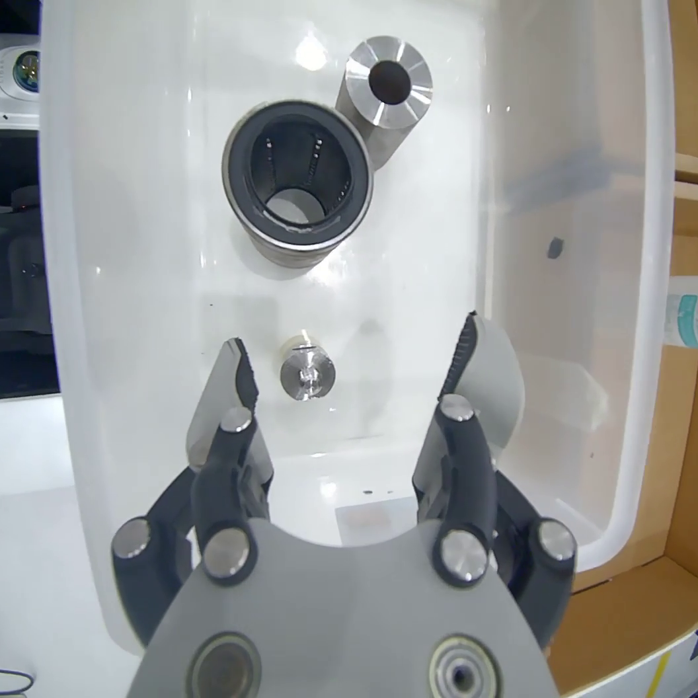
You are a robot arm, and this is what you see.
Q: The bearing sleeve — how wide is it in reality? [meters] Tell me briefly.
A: I'd say 0.051 m.
